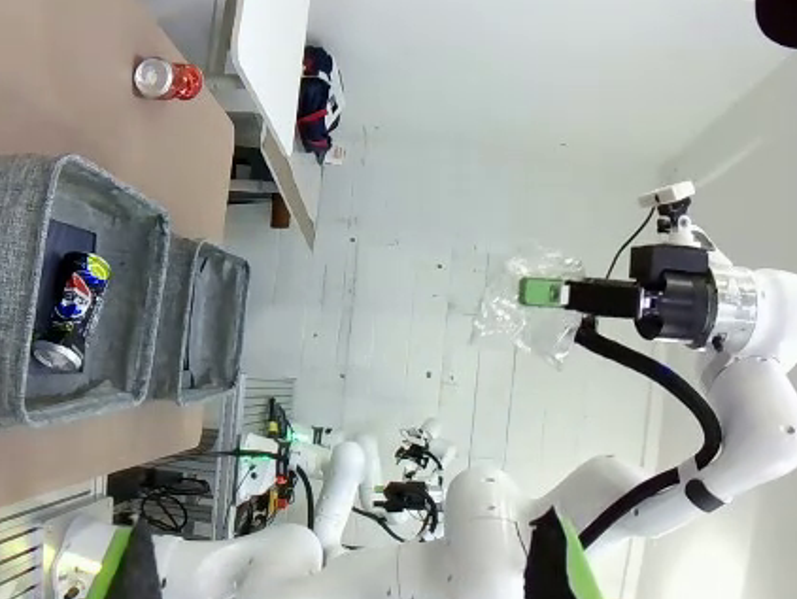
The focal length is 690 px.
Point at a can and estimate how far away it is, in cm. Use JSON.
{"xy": [59, 348], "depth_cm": 62.0}
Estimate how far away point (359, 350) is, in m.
3.634
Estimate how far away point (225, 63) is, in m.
1.293
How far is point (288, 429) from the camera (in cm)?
259.4
